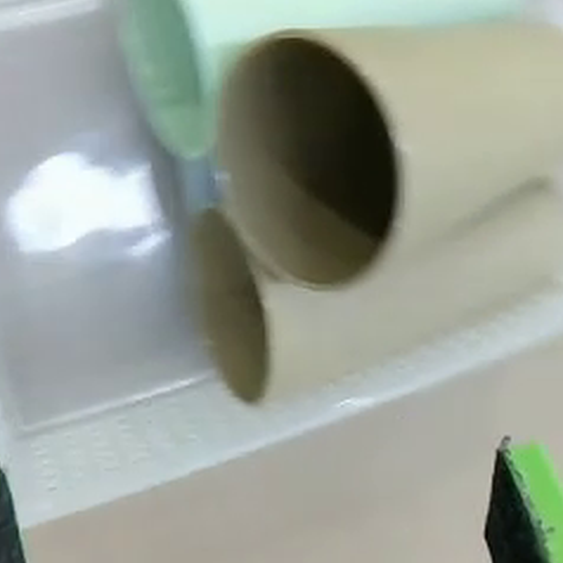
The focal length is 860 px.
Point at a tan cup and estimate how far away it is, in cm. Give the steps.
Location: (476, 124)
Edge pixels: (406, 28), (416, 253)
Apparent size = sqrt((416 - 406)**2 + (253 - 28)**2) = 225 px
Actual size ~ 7.7 cm
Depth = focal length * actual size / apparent size = 860 * 7.7 / 225 = 29.4 cm
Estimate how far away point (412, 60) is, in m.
0.271
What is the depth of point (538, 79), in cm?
31.9
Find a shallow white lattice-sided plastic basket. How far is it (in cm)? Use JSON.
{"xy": [24, 183], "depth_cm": 37.4}
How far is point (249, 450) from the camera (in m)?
0.398
